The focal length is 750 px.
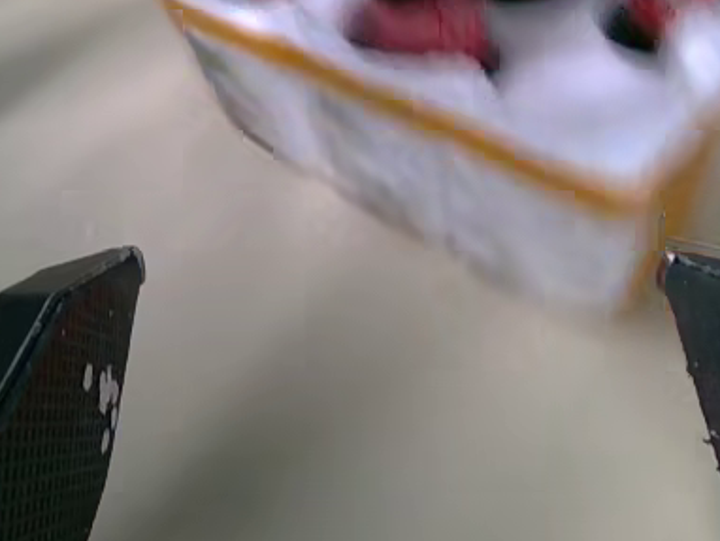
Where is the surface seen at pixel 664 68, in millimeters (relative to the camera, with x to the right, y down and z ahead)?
(112, -75, 279)

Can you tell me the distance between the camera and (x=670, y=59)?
282 mm

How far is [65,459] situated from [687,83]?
0.26 meters

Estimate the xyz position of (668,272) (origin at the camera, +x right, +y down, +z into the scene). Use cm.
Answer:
(4.0, 0.0, 10.0)

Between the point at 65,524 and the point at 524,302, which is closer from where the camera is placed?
the point at 65,524

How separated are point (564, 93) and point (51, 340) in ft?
0.85

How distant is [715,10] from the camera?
28.6 centimetres

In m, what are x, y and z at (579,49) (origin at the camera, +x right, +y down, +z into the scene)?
(0.092, -0.093, 0.314)

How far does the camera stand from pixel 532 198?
264 millimetres

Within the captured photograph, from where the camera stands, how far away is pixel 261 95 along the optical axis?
0.35m

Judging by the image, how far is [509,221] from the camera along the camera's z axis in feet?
0.94

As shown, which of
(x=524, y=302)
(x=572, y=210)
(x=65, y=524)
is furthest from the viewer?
(x=524, y=302)

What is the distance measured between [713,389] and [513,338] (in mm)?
231

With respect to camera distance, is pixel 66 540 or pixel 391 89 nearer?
pixel 66 540

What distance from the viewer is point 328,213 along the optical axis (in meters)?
0.38

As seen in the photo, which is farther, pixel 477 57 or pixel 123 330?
pixel 477 57

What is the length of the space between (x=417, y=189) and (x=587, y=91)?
0.08m

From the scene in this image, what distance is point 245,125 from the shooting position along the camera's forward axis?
0.38m

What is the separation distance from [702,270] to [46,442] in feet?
0.25

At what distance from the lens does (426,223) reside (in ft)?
1.09

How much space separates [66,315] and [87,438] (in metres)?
0.01

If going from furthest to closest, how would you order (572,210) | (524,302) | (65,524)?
1. (524,302)
2. (572,210)
3. (65,524)

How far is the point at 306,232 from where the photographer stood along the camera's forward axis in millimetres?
371
